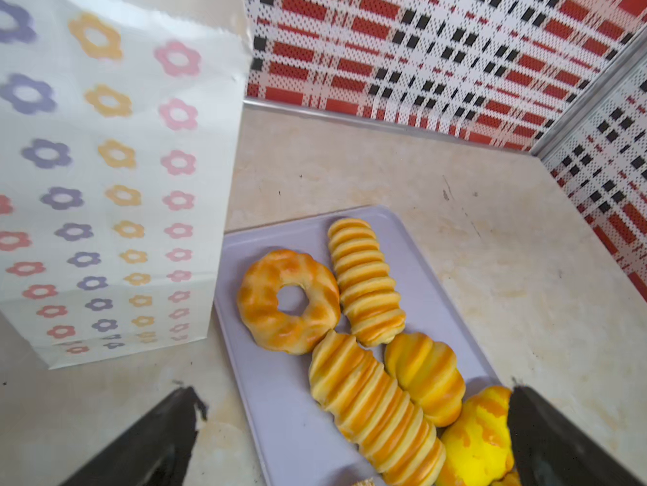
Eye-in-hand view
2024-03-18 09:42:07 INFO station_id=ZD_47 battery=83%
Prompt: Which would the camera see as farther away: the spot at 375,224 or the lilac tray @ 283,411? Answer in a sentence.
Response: The farther one is the spot at 375,224.

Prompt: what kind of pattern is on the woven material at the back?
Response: it has a red, black and white plaid pattern.

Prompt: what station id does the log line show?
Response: ZD_47

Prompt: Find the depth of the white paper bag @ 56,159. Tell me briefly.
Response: About 0.136 m.

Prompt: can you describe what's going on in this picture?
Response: a pale purple tray holding several golden bread-like pieces, including a ring and some ridged rolls, sits on a beige marbled surface. a white bag or box with rows of flowers stands to the left, and red, black and white plaid woven material runs along the back and right. dark gripper fingers poke in at the bottom.

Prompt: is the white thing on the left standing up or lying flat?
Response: standing upright

